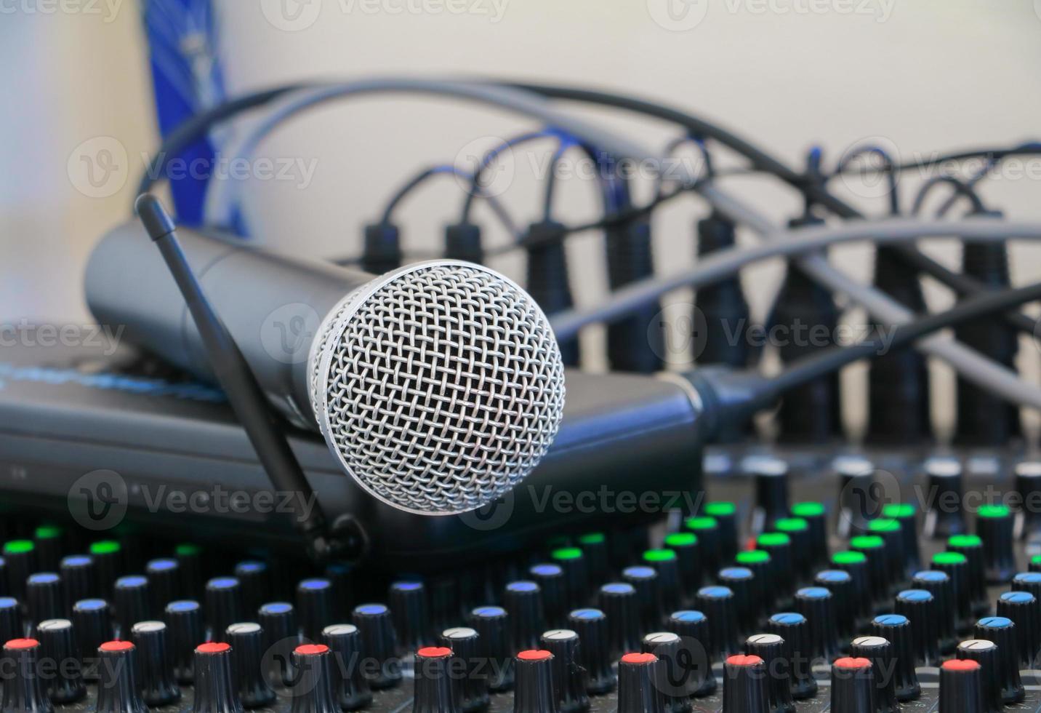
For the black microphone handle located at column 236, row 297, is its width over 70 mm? No
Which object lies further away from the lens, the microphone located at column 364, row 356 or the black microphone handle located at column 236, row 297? black microphone handle
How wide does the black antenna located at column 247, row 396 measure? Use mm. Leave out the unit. 7
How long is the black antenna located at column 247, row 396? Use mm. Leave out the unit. 89
